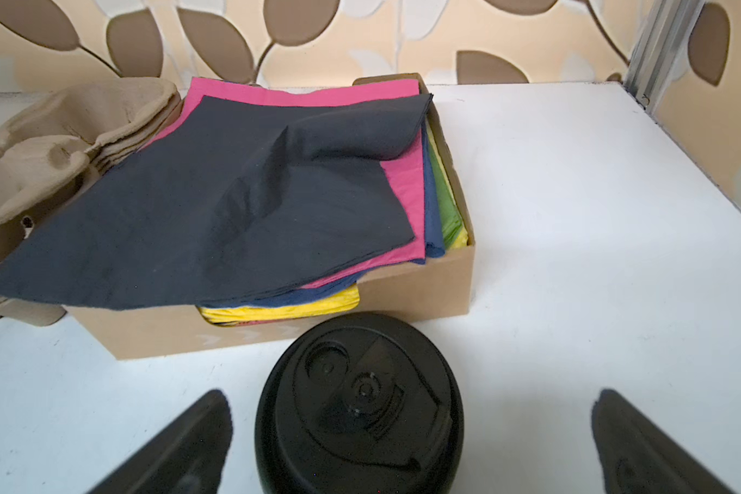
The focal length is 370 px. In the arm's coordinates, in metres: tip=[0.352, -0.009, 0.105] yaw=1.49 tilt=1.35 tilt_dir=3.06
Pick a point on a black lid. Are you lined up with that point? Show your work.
Black lid: pixel (360, 413)
Going straight down, the gripper lands at: (406, 485)
Offset right in the picture ≈ -0.018 m
Offset up in the picture ≈ 0.023 m
Picture right, in the arm's axes = (cos(yaw), sin(yaw)) = (cos(1.49), sin(1.49)) = (0.081, 0.997)
Picture up, in the arm's axes = (-sin(yaw), cos(yaw)) = (-0.997, 0.081)
Move = offset right * picture right + offset up * picture up = -0.018 * (0.081, 0.997) + 0.023 * (-0.997, 0.081) = (-0.024, -0.016) m
Target = tip + move = (0.352, -0.009) + (-0.024, -0.016) = (0.328, -0.025) m
Length of the move = sqrt((-0.024)^2 + (-0.016)^2) = 0.029 m
Lined up (within 0.02 m)? 0.029 >= 0.02, so no
